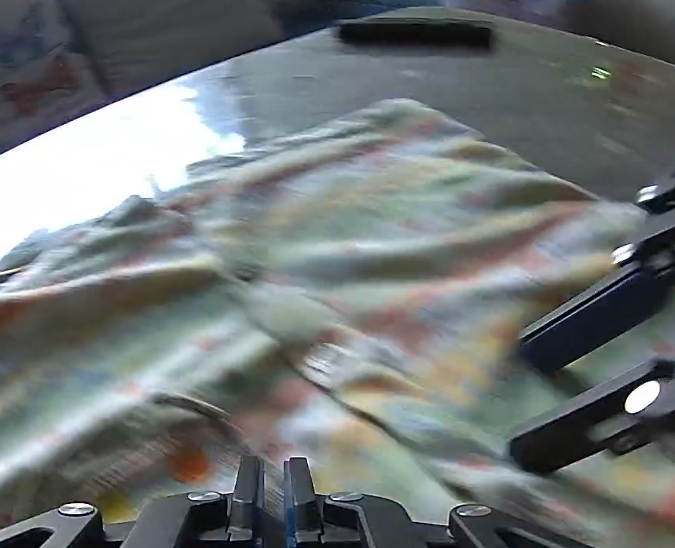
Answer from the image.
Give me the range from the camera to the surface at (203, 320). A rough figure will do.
It's roughly 24 centimetres from the lens.
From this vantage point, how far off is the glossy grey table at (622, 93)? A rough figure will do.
The depth is 43 centimetres.
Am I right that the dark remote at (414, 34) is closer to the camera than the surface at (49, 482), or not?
no
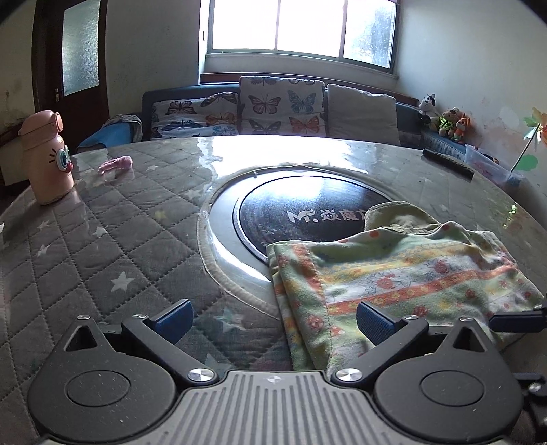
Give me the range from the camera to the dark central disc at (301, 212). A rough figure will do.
It's roughly 31 centimetres from the lens.
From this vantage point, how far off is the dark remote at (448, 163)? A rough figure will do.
The depth is 56 centimetres.
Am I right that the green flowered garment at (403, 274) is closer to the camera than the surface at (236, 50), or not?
yes
